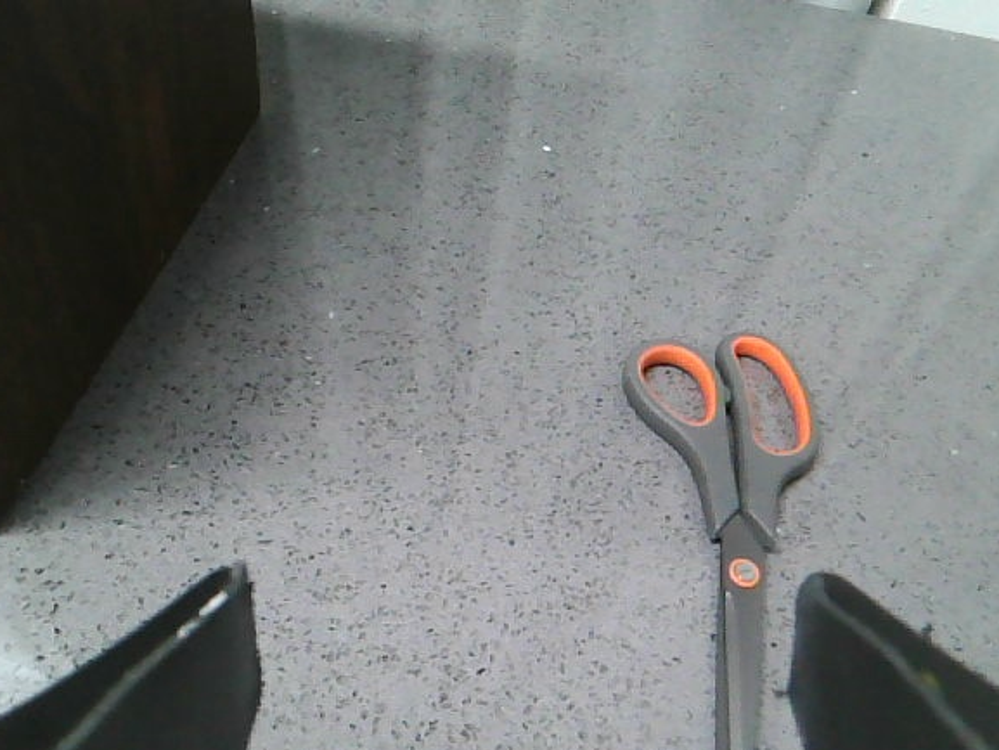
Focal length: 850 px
* **end effector tip to the scissors distance:** 21.7 centimetres.
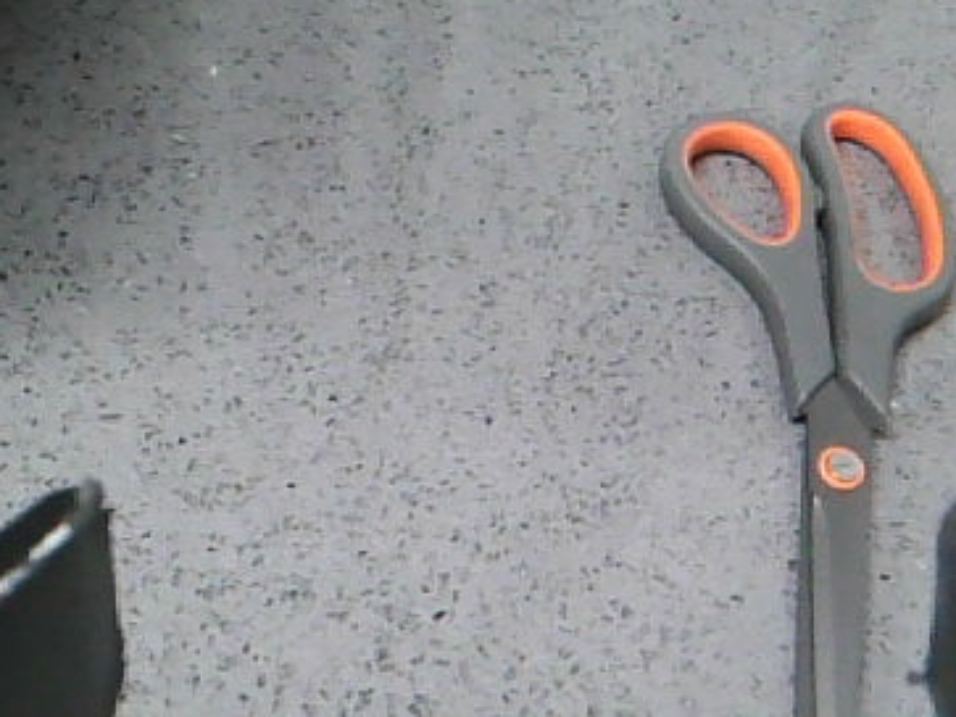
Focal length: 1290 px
* **end effector tip to the scissors distance:** 21.5 centimetres.
